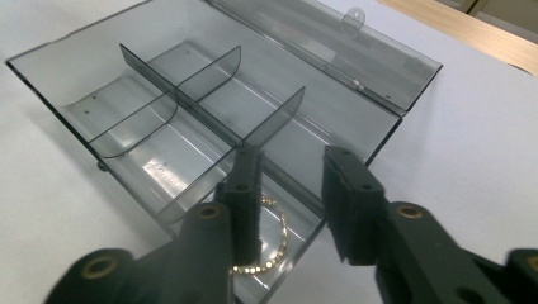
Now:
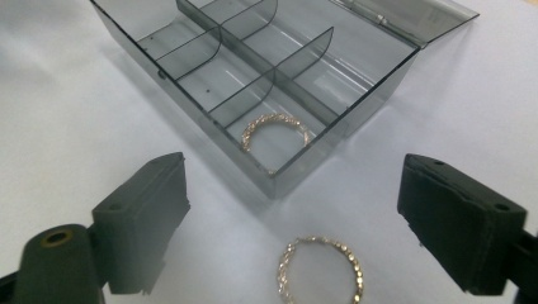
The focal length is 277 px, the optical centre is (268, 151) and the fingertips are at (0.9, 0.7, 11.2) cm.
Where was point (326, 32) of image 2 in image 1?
[298, 92]
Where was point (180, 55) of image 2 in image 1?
[132, 122]
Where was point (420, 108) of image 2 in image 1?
[401, 171]
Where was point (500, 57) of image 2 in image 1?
[468, 109]
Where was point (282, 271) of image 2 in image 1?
out of view
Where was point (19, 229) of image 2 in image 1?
out of view
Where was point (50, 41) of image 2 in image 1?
out of view
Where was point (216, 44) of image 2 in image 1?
[173, 106]
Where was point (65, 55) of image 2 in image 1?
out of view
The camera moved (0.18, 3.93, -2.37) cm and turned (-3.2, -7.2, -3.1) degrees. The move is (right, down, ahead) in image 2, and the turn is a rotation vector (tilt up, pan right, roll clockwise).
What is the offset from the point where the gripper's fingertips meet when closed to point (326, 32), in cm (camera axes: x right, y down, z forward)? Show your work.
In image 1: (298, 92)
Lens distortion: small
Corrected for the turn = (298, 92) rotated by (3.2, 7.2, 3.1) degrees = (338, 77)
Disparity in y = 77 - 32 = 45 px
Pixels from centre = 77 - 151 = -74 px
Depth = (focal length * move down - pixels from centre * move ahead) / disparity = (277 * 3.93 - (-74) * (-2.37)) / 45 = (1088.61 - 175.38) / 45 = 913.23 / 45 = 20.3 cm
Right of the camera = (x - centre x) * depth / focal length = (326 - 268) * 20.3 / 277 = 4.3 cm
Down from the camera = (y - centre y) * depth / focal length = (32 - 151) * 20.3 / 277 = -8.7 cm
From the fingertips = (right, down, depth) - fingertips = (4.3, -8.7, 20.3) - (0.9, 0.7, 11.2) = (3.4, -9.4, 9.1) cm
Between the fingers? no
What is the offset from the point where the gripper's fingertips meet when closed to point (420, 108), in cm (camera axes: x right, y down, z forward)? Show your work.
In image 1: (401, 171)
Lens distortion: small
Corrected for the turn = (401, 171) rotated by (3.2, 7.2, 3.1) degrees = (445, 165)
Disparity in y = 165 - 108 = 57 px
Pixels from centre = 165 - 151 = 14 px
Depth = (focal length * move down - pixels from centre * move ahead) / disparity = (277 * 3.93 - 14 * (-2.37)) / 57 = (1088.61 - (-33.18)) / 57 = 1121.79 / 57 = 19.7 cm
Right of the camera: about 11.0 cm
Down from the camera: about -3.1 cm
From the fingertips = (right, down, depth) - fingertips = (11.0, -3.1, 19.7) - (0.9, 0.7, 11.2) = (10.1, -3.8, 8.5) cm
Between the fingers? no
